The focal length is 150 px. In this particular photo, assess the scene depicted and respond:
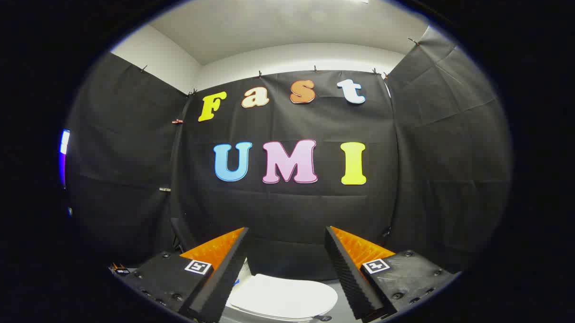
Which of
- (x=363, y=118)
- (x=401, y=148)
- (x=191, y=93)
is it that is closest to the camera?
(x=401, y=148)

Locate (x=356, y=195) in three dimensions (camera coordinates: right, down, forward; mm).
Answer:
(434, 243, 868)

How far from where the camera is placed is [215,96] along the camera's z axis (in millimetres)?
1234

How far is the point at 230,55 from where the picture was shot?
5.062 ft

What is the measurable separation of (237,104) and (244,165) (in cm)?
60.9

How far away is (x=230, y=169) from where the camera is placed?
1069mm

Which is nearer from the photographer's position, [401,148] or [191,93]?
[401,148]

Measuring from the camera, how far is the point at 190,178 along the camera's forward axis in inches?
44.19

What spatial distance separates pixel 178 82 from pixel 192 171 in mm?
1371

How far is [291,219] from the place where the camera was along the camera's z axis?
93.1cm

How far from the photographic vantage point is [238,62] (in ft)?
4.76

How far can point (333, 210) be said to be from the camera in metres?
0.89

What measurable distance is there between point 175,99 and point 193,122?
0.43m

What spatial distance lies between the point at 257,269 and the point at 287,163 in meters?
1.01

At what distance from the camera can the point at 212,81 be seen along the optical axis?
57.65 inches

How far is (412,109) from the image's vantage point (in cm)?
68.7

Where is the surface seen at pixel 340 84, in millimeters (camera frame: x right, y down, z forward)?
(414, -694, 1005)

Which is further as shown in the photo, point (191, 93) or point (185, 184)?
point (191, 93)

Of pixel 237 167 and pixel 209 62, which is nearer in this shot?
pixel 237 167

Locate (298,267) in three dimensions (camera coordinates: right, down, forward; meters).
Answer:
(0.080, 0.899, 0.859)

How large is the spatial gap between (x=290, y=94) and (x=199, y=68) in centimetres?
181.2

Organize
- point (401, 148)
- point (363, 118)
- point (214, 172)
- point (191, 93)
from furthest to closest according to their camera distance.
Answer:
1. point (191, 93)
2. point (214, 172)
3. point (363, 118)
4. point (401, 148)

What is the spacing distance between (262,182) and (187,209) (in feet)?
2.65
